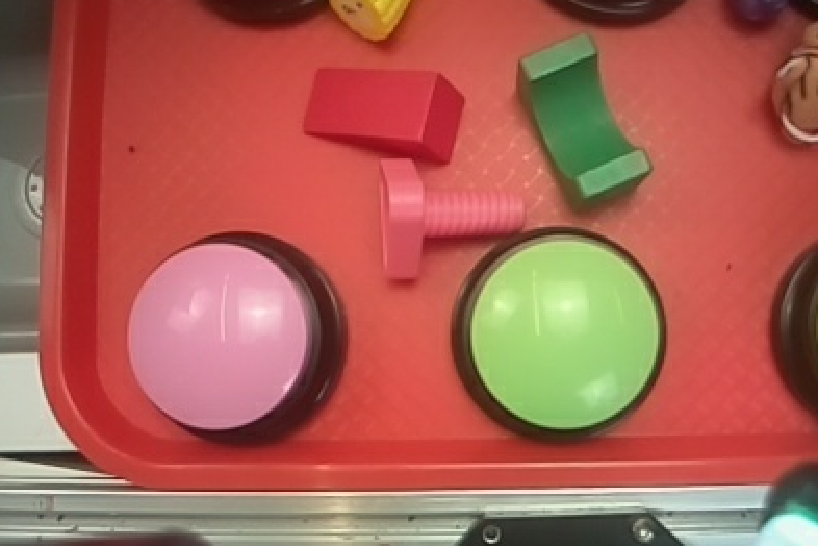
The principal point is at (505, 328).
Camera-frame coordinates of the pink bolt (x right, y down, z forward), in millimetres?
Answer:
(-27, -44, 269)
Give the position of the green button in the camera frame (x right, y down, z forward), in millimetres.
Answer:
(20, 1, 258)
